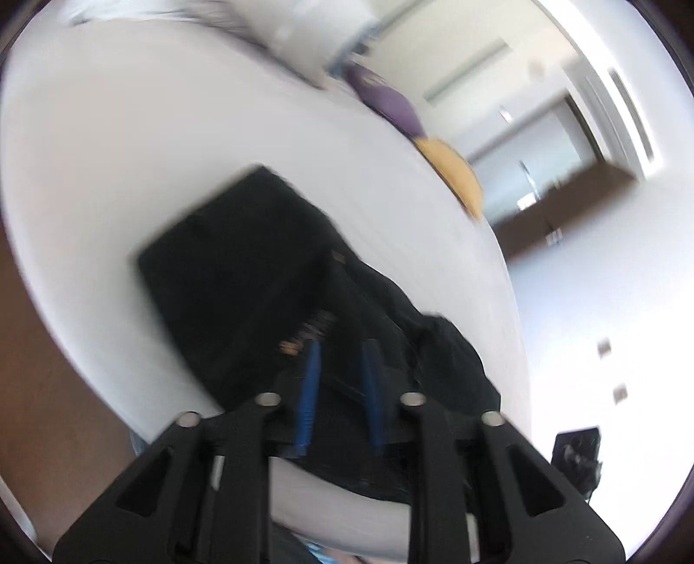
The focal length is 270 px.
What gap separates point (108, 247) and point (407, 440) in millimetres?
224

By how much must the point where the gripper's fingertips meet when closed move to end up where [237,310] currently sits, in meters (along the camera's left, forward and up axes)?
(0.068, 0.040, 0.018)

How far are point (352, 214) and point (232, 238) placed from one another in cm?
26.1

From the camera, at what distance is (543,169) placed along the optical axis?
306.2 centimetres

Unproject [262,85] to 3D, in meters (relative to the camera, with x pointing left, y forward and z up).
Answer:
(0.165, 0.444, 0.423)

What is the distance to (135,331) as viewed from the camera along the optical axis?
144mm

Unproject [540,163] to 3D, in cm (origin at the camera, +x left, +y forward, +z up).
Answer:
(-306.9, 301.2, 186.2)

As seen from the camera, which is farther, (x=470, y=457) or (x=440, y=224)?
(x=440, y=224)

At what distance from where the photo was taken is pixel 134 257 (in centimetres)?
16.3

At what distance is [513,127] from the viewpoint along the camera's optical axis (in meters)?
2.786

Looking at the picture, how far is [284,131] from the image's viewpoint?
1.326 ft

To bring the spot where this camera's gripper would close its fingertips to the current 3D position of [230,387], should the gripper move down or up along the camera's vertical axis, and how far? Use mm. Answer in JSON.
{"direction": "down", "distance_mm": 29}

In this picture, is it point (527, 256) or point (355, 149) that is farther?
point (527, 256)

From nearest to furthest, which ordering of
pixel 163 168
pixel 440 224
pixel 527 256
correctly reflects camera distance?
1. pixel 163 168
2. pixel 440 224
3. pixel 527 256

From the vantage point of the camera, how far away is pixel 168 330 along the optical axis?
150 millimetres

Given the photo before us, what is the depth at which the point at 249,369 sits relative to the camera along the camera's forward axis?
0.522ft

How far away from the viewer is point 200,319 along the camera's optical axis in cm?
15.9

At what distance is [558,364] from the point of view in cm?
138.0

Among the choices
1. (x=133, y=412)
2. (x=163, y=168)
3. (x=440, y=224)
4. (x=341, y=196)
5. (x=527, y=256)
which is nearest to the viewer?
(x=133, y=412)

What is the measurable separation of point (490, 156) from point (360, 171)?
377.1 centimetres

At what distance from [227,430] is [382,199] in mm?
518

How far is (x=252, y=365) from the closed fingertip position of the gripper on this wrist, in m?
0.065

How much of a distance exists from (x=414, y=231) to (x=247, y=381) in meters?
0.490

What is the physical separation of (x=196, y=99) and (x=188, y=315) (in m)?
0.343

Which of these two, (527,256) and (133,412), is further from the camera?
(527,256)

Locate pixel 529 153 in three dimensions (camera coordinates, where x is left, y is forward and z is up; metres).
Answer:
(-2.818, 2.972, 1.961)

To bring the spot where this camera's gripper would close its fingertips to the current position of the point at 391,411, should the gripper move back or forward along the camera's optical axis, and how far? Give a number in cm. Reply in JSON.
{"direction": "back", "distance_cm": 5.3}
